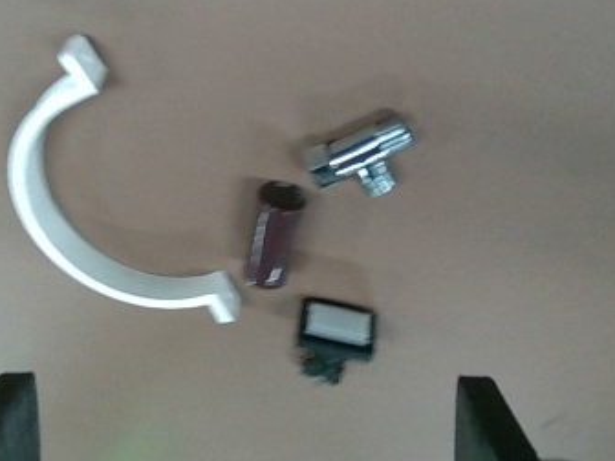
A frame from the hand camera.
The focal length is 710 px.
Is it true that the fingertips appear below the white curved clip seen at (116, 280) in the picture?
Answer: yes
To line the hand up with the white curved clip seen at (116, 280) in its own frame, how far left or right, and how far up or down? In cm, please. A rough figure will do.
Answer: 10 left, 5 down
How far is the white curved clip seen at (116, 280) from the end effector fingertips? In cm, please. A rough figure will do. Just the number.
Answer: 31
